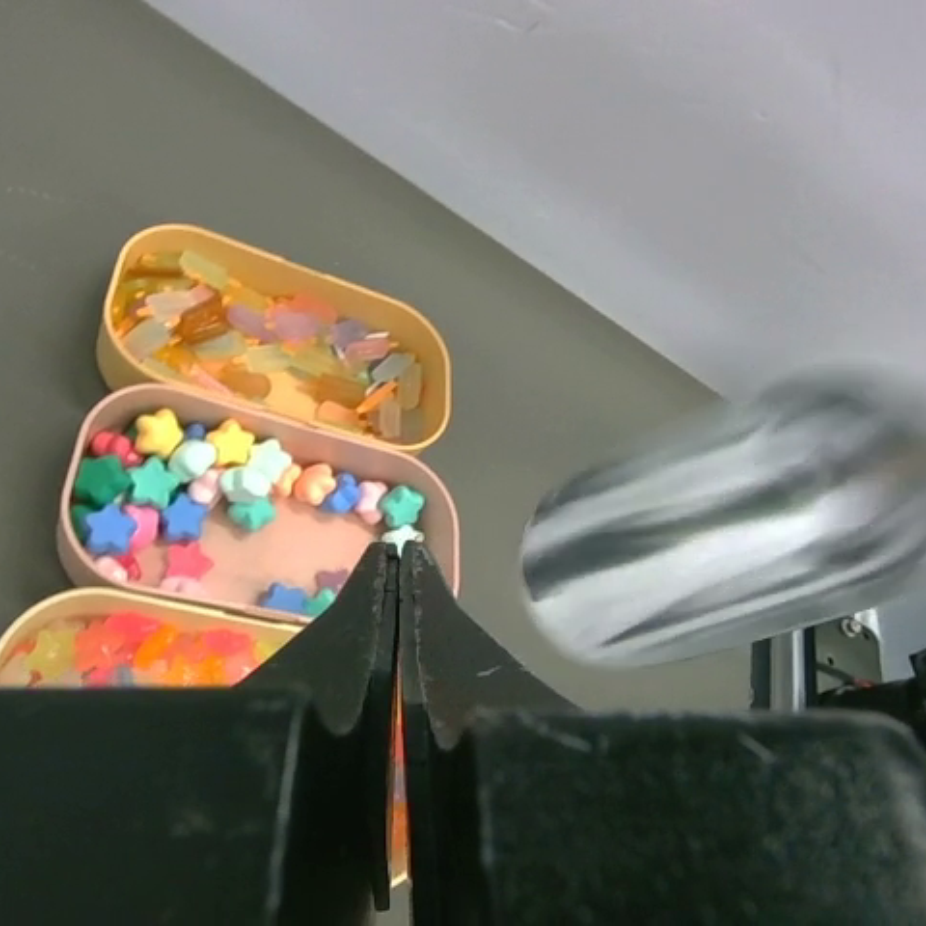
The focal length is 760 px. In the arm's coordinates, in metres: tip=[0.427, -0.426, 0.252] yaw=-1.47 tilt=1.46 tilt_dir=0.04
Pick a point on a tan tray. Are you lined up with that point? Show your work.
Tan tray: at (257, 269)
Spot straight below the gripper: (180, 766)
Offset right in the image: about -0.005 m, after correcting for the viewing angle (in raw pixels, the point is right of the landing spot)
Offset up in the image: about 0.255 m
Image right, in the arm's axes = (cos(yaw), sin(yaw)) = (cos(-1.47), sin(-1.47)) = (0.101, -0.995)
Image up, in the arm's axes = (-sin(yaw), cos(yaw)) = (0.995, 0.101)
Move = offset right * image right + offset up * image up = -0.005 * (0.101, -0.995) + 0.255 * (0.995, 0.101) = (0.253, 0.031) m
Target = tip + move = (0.427, -0.426) + (0.253, 0.031) = (0.680, -0.395) m
Length of the move = sqrt(0.253^2 + 0.031^2) = 0.255 m
Lined up (within 0.02 m)? 0.255 >= 0.02, so no
